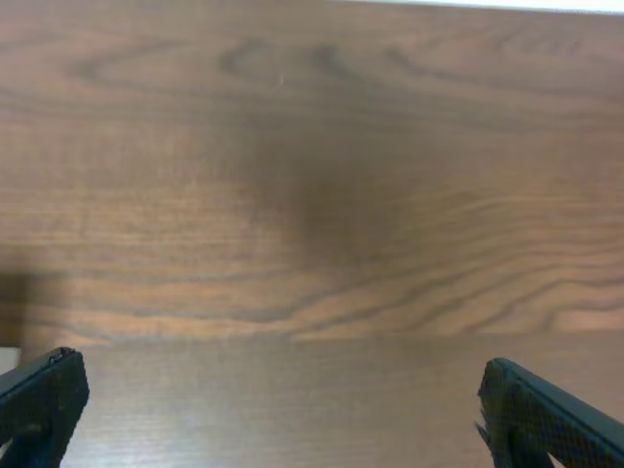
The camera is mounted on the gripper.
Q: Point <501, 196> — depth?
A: That's 40.3 cm.
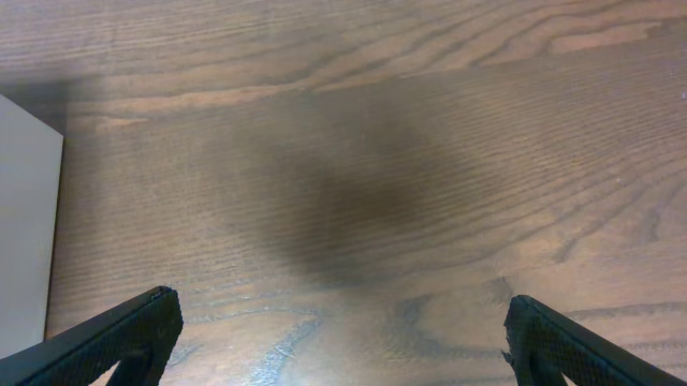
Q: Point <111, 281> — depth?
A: That's 24.0 cm.
